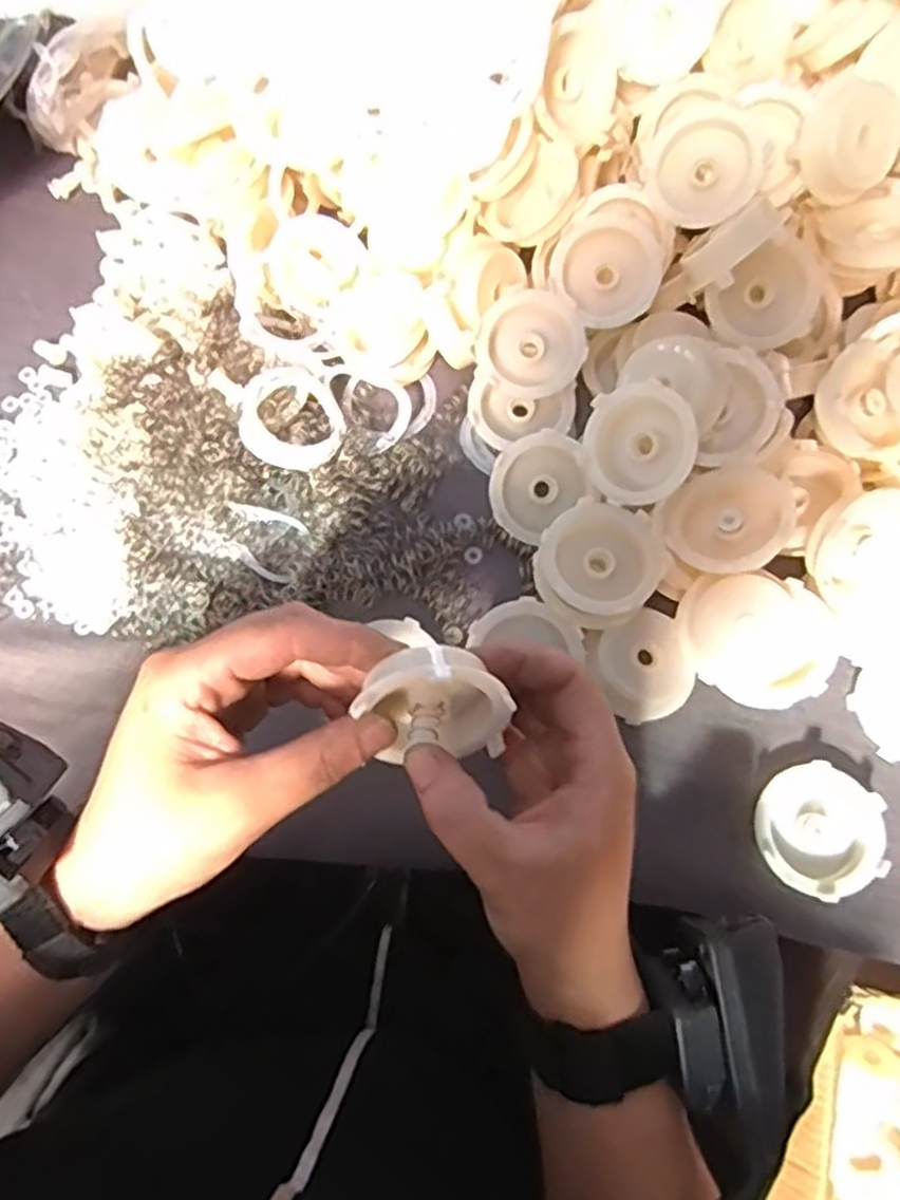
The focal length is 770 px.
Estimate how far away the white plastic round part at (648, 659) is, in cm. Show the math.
Opposite edges: (620, 623), (670, 715)
Actual size: about 4.9 cm
Size in the image = sqrt((670 - 620)^2 + (715 - 623)^2) = 105 px
Distance from the camera = focal length * actual size / size in the image = 770 * 4.9 / 105 = 35.9 cm
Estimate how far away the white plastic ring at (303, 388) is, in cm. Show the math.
Opposite edges: (238, 422), (345, 422)
Actual size: about 5.6 cm
Size in the image = 345 - 238 = 107 px
Distance from the camera = focal length * actual size / size in the image = 770 * 5.6 / 107 = 40.3 cm
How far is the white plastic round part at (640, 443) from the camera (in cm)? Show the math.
Opposite edges: (639, 382), (639, 507)
Actual size: about 5.8 cm
Size in the image = 507 - 382 = 125 px
Distance from the camera = focal length * actual size / size in the image = 770 * 5.8 / 125 = 35.7 cm
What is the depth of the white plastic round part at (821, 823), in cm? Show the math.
Opposite edges: (822, 760), (822, 902)
Actual size: about 6.3 cm
Size in the image = 902 - 760 = 142 px
Distance from the camera = focal length * actual size / size in the image = 770 * 6.3 / 142 = 34.2 cm
